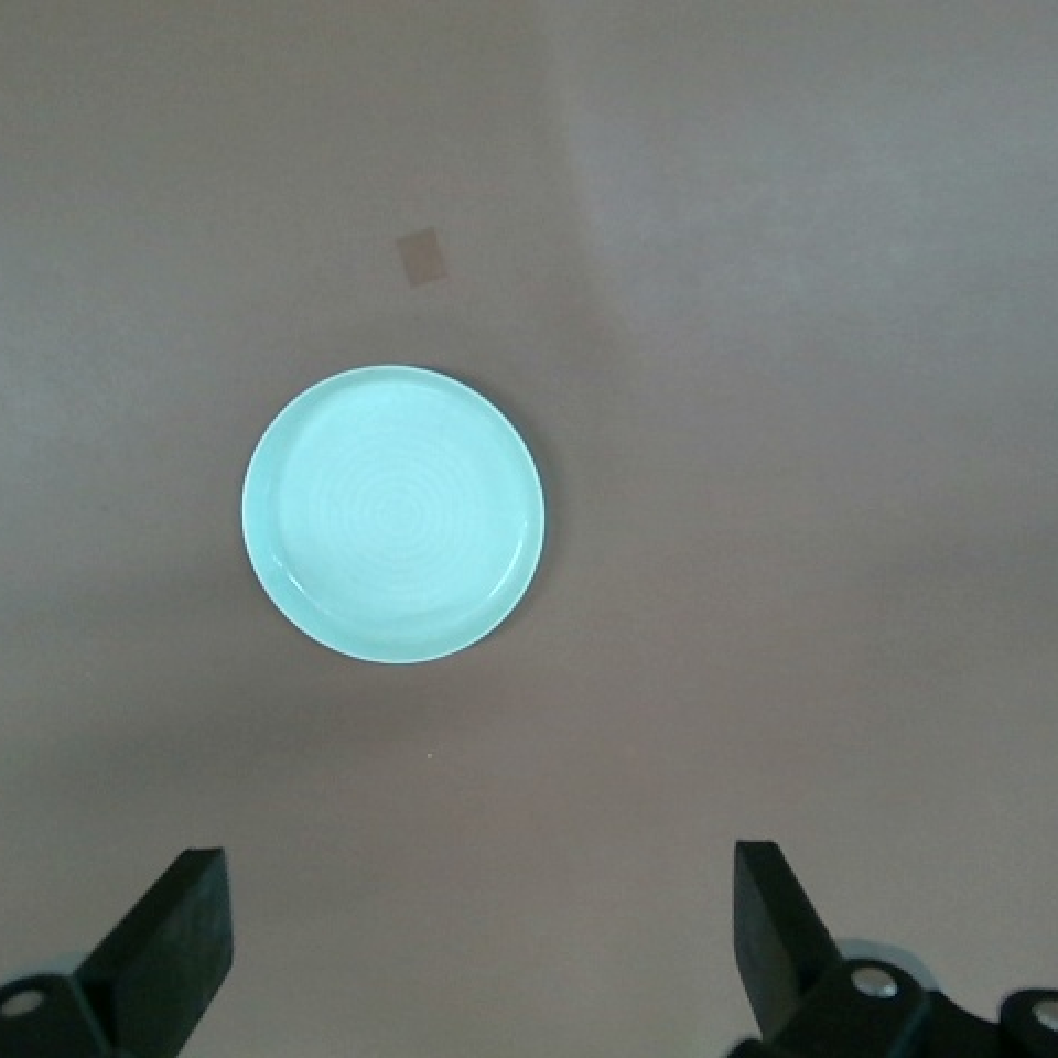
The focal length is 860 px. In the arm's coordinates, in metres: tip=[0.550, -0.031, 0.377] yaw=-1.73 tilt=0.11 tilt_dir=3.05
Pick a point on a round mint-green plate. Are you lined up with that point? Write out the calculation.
Round mint-green plate: at (393, 514)
Where the gripper would land: (519, 521)
Error right in the picture ≈ -0.079 m
Error up in the picture ≈ 0.006 m
Picture right, in the arm's axes = (cos(yaw), sin(yaw)) = (cos(-1.73), sin(-1.73)) = (-0.159, -0.987)
Picture up, in the arm's axes = (-sin(yaw), cos(yaw)) = (0.987, -0.159)
Move = error right · picture right + error up · picture up = -0.079 · (-0.159, -0.987) + 0.006 · (0.987, -0.159) = (0.018, 0.077) m
Goal = tip + move = (0.550, -0.031) + (0.018, 0.077) = (0.568, 0.046) m
Distance to move = √(0.018² + 0.077²) = 0.079 m
Lined up (within 0.02 m)? 0.079 ≥ 0.02, so no
